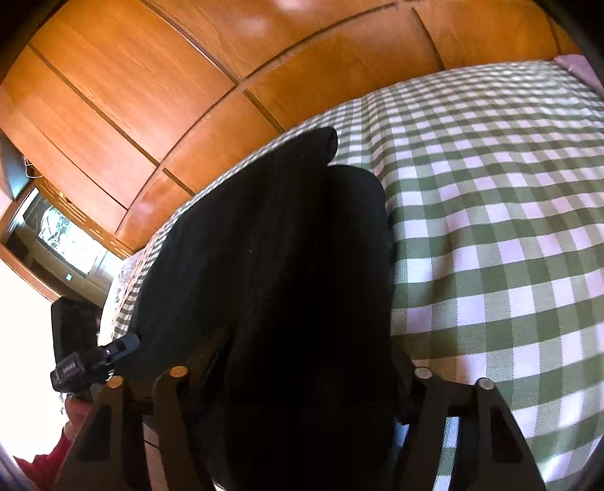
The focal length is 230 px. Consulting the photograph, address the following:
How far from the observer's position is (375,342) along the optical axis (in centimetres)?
9.1

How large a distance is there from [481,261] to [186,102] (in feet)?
2.075

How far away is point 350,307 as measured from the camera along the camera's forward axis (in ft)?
0.333

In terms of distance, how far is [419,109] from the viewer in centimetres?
21.6

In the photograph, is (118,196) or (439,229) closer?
(439,229)

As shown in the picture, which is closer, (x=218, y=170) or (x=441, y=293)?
(x=441, y=293)

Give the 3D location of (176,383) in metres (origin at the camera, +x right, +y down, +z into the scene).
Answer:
(-0.043, 0.043, 0.063)

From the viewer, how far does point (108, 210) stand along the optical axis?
0.798m

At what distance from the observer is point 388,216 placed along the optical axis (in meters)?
0.160

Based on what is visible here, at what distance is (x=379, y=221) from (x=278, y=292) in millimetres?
75

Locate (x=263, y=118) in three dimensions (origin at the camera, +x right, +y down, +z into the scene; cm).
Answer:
(-8.4, -32.5, 45.5)

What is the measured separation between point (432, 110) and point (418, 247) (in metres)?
0.203

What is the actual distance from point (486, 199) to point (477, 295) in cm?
7.3

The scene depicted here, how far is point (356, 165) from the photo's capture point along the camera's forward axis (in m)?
0.220

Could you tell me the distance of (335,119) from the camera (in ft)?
1.092

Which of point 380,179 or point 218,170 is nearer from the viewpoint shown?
point 380,179

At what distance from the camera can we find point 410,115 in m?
0.218
